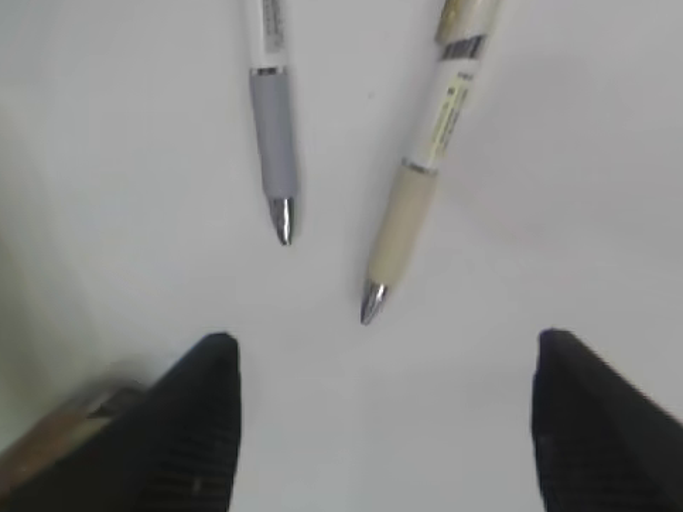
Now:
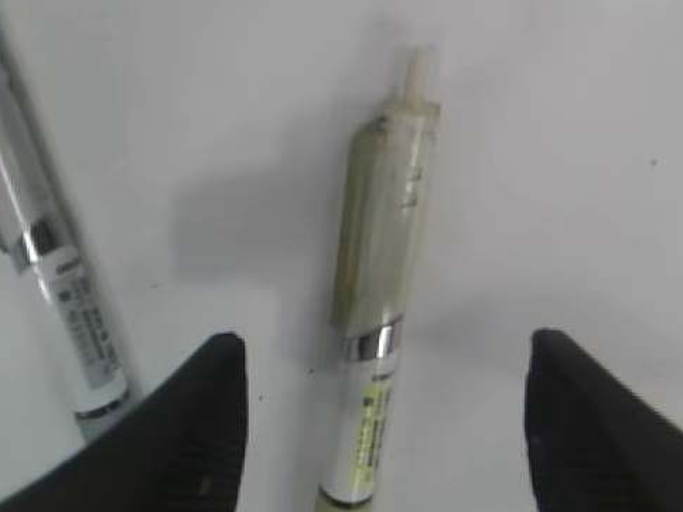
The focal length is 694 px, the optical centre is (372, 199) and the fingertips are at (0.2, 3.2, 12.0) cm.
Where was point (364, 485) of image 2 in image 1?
[436, 157]
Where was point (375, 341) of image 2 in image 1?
[465, 47]
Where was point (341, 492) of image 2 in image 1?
[419, 158]
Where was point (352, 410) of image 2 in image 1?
[438, 96]
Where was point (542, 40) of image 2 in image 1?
out of view
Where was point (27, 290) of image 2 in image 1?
out of view
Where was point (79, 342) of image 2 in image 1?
[266, 17]
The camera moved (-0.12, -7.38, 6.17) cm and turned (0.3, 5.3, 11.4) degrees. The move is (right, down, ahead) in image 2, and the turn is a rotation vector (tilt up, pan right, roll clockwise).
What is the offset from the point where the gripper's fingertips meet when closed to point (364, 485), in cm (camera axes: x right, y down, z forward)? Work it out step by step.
Match in image 1: (436, 157)
Lens distortion: small
Corrected for the turn = (436, 157) rotated by (-0.3, -5.3, -11.4) degrees = (363, 155)
Disparity in y = 155 − 485 = -330 px
Pixels from centre = 155 − 199 = -44 px
Depth = (focal length × move down − pixels from centre × move ahead) ÷ disparity = (694 × (-7.38) − (-44) × 6.17) ÷ (-330) = (-5121.72 − (-271.48)) ÷ (-330) = -4850.24 ÷ (-330) = 14.7 cm
Right of the camera = (x − centre x) × depth ÷ focal length = (364 − 372) × 14.7 ÷ 694 = -0.2 cm
Down from the camera = (y − centre y) × depth ÷ focal length = (485 − 199) × 14.7 ÷ 694 = 6.1 cm
From the fingertips = (right, down, depth) − fingertips = (-0.2, 6.1, 14.7) − (0.2, 3.2, 12.0) = (-0.4, 2.9, 2.7) cm
Between the fingers? no
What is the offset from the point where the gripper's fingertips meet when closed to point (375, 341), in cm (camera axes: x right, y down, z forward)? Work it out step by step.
Match in image 1: (465, 47)
Lens distortion: small
Corrected for the turn = (465, 47) rotated by (-0.3, -5.3, -11.4) degrees = (369, 43)
Disparity in y = 43 − 341 = -298 px
Pixels from centre = 43 − 199 = -156 px
Depth = (focal length × move down − pixels from centre × move ahead) ÷ disparity = (694 × (-7.38) − (-156) × 6.17) ÷ (-298) = (-5121.72 − (-962.52)) ÷ (-298) = -4159.2 ÷ (-298) = 14.0 cm
Right of the camera = (x − centre x) × depth ÷ focal length = (375 − 372) × 14.0 ÷ 694 = 0.1 cm
Down from the camera = (y − centre y) × depth ÷ focal length = (341 − 199) × 14.0 ÷ 694 = 2.9 cm
From the fingertips = (right, down, depth) − fingertips = (0.1, 2.9, 14.0) − (0.2, 3.2, 12.0) = (-0.1, -0.3, 2.0) cm
Between the fingers? no
